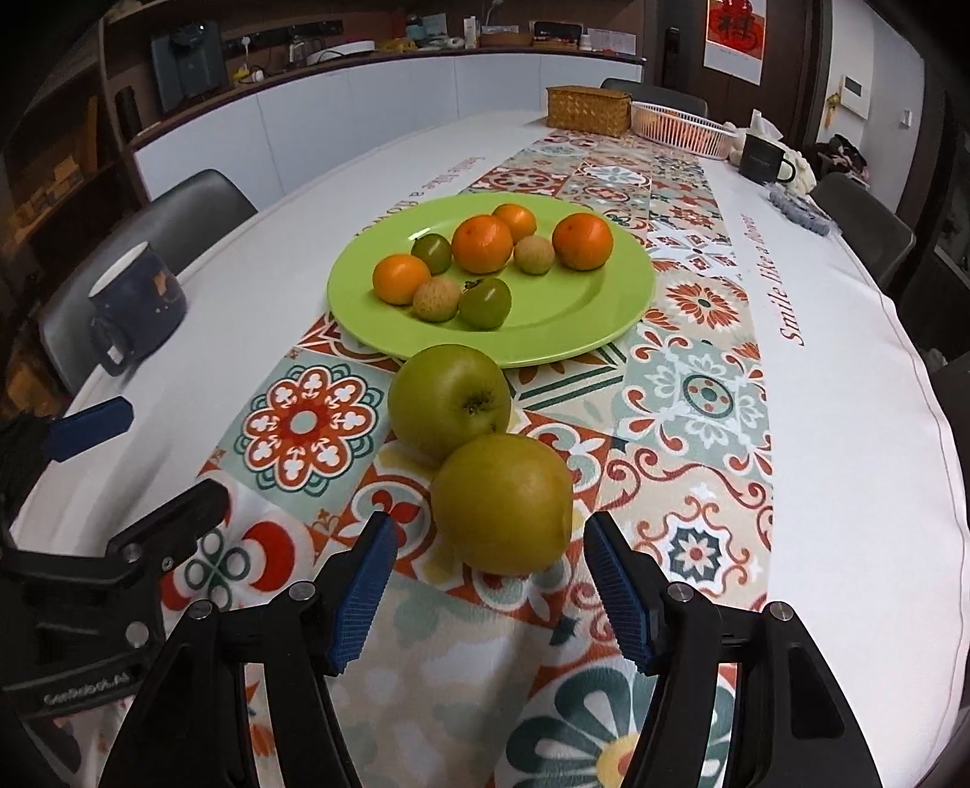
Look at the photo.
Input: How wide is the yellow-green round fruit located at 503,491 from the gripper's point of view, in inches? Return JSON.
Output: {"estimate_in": 1.8}
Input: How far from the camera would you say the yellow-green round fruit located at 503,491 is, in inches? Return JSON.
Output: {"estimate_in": 4.3}
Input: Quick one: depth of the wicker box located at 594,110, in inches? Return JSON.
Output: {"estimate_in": 21.4}
